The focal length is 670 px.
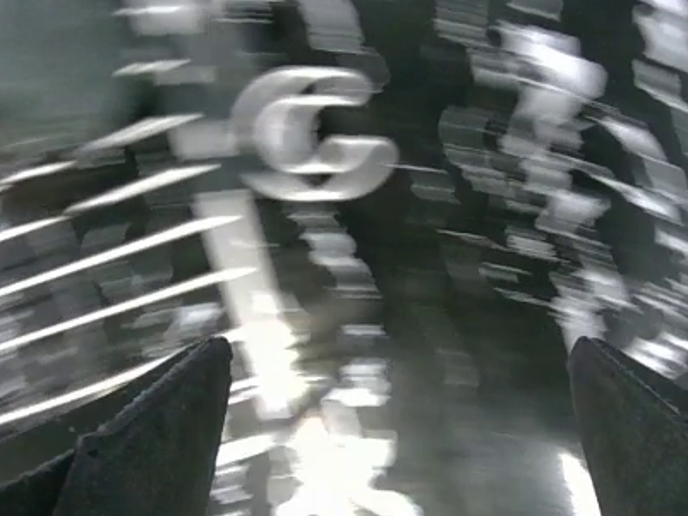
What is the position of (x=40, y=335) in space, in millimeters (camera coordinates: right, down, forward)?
(-157, 40, 364)

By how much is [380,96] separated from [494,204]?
0.240 feet

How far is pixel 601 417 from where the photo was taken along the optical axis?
4.78 inches

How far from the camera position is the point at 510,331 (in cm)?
30.4

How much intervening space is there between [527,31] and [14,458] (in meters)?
0.272

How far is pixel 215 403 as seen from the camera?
0.462ft

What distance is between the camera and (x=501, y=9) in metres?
0.296

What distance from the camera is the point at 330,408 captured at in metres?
0.328

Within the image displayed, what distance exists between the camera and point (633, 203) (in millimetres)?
287

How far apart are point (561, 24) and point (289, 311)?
182 mm

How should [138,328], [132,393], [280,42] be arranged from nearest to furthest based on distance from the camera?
[132,393] → [280,42] → [138,328]

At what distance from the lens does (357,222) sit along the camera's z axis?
0.319 m

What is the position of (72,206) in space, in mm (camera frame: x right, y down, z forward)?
(-137, -26, 354)

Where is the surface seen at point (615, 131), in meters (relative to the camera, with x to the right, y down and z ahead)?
(0.120, -0.056, 0.287)

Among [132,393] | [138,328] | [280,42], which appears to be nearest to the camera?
[132,393]

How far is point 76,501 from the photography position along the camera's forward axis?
8.3cm

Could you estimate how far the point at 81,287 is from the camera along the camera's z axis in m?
0.356

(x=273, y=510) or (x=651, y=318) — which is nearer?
(x=651, y=318)

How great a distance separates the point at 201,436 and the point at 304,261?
7.79 inches

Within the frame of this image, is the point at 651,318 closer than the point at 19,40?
No

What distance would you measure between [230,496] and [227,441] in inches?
1.12

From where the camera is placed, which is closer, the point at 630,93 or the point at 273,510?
the point at 630,93

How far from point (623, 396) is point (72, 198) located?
0.311m
